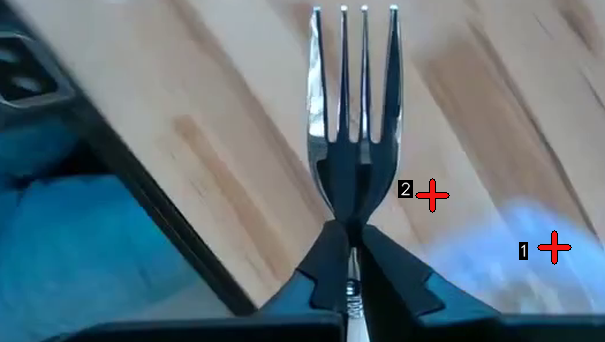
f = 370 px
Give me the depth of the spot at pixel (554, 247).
Approximately 0.223 metres
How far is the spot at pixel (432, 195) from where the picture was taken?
Approximately 0.227 metres
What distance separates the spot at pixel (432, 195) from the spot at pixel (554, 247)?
Approximately 0.083 metres
